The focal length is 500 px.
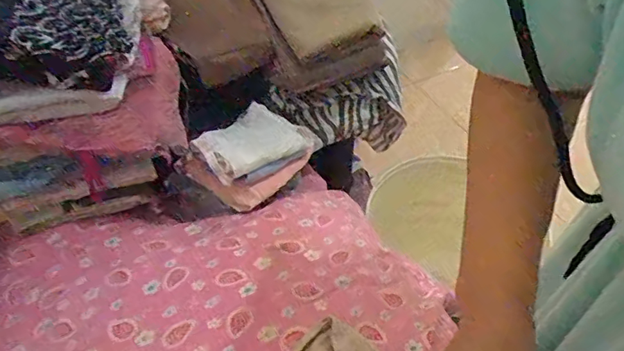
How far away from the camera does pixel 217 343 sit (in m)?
0.469

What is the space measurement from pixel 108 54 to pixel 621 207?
0.470 metres

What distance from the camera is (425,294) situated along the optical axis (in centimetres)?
58.3

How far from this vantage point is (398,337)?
0.493m

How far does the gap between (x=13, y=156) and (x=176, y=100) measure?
187mm

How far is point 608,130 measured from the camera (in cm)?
25.3

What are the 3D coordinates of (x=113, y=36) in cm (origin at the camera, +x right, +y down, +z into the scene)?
(-20.6, -14.4, 52.1)

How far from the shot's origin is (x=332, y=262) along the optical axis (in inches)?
21.71

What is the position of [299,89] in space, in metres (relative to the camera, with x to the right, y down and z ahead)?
(-0.017, -0.118, 0.685)

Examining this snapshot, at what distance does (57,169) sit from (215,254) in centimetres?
20.3

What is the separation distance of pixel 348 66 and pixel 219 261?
0.320m

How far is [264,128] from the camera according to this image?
26.85 inches

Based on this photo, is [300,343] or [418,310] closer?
[300,343]

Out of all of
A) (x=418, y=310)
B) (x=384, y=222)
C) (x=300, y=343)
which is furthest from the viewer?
(x=384, y=222)

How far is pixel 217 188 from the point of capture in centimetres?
69.0

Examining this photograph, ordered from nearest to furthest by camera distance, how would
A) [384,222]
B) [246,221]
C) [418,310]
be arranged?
1. [418,310]
2. [246,221]
3. [384,222]

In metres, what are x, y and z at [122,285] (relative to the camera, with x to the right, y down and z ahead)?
(-0.200, 0.116, 0.531)

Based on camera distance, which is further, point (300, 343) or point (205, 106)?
point (205, 106)

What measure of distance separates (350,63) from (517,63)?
380 millimetres

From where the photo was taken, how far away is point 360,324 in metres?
0.492

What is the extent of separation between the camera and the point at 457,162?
43.85 inches

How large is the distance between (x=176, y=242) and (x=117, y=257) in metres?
0.066

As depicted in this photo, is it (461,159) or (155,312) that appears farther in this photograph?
(461,159)
